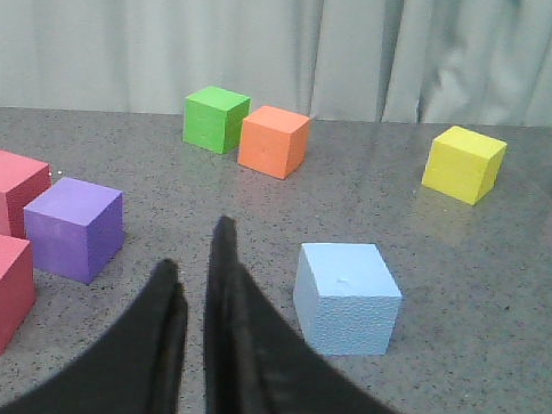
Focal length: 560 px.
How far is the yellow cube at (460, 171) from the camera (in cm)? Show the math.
Real span ≈ 8.0 cm
Edge pixels: (452, 197), (474, 132)
Span in the image = √((474 − 452)² + (197 − 132)²) = 69 px
Depth = focal length × real span ÷ span in the image = 560 × 8.0 ÷ 69 = 64.9 cm
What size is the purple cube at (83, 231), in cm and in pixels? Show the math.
Real span ≈ 9.3 cm
Edge pixels: (24, 216), (122, 242)
Span in the image = √((122 − 24)² + (242 − 216)²) = 101 px
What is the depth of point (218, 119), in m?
0.681
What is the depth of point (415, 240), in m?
0.564
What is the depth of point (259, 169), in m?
0.665
